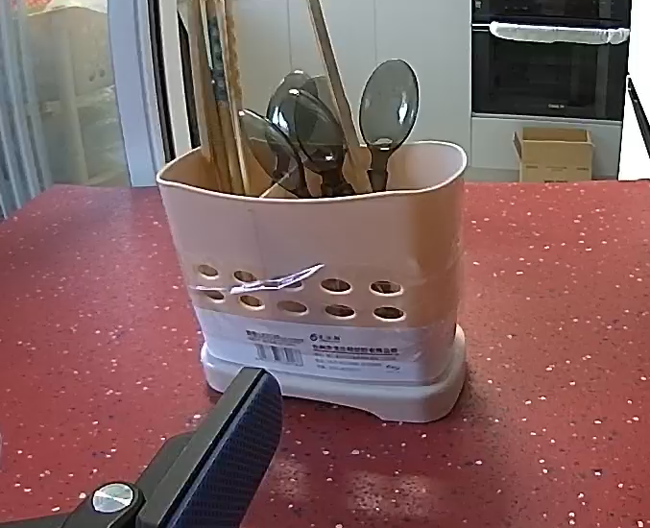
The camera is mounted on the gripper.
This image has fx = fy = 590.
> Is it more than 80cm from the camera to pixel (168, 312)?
no
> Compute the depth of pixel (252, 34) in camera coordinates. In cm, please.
214.4cm
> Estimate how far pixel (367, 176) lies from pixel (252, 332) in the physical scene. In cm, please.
10.4cm
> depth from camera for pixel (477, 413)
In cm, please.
30.6cm
